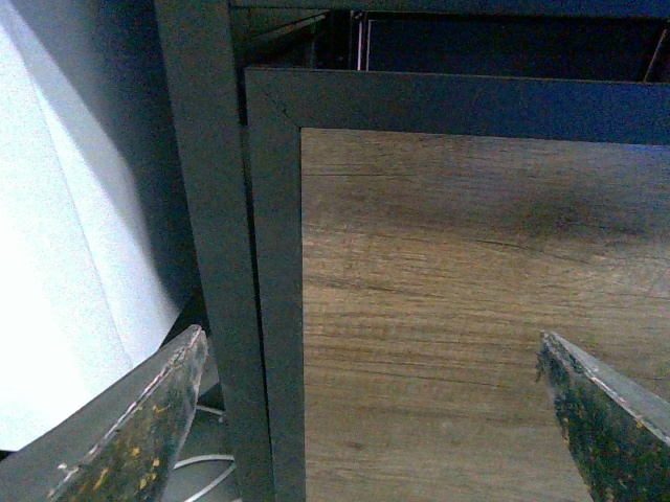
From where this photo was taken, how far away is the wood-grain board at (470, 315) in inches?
Its depth is about 11.5 inches.
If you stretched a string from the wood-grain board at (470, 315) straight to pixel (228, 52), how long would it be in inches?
Close to 8.8 inches.
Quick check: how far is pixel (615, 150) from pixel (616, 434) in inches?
approx 8.0 inches
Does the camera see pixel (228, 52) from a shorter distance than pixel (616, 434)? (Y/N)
N.
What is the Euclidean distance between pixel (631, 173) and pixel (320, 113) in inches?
7.0 inches or so.
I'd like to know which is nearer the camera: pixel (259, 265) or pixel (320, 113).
Pixel (320, 113).
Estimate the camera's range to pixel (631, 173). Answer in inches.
Pixel (631, 173) sits about 9.1 inches away.
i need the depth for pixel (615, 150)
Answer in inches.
Around 8.9 inches.
